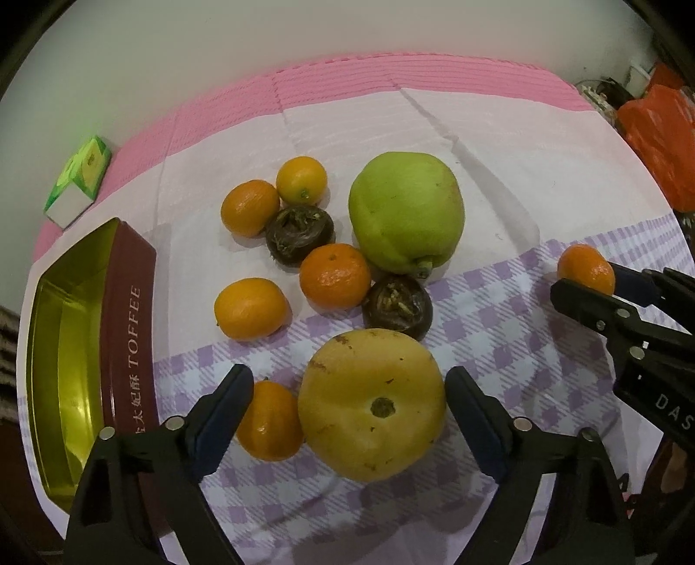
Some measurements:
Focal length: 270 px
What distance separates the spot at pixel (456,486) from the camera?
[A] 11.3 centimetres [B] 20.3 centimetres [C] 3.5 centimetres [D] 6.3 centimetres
A
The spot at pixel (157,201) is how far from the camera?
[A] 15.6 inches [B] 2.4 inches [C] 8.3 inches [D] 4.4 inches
C
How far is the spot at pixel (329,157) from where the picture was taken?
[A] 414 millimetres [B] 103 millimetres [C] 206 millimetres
C
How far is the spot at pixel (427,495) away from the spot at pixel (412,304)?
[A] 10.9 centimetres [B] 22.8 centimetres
A
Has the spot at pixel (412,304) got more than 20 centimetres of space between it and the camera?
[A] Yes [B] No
B
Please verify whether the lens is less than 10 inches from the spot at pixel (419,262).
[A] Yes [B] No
A
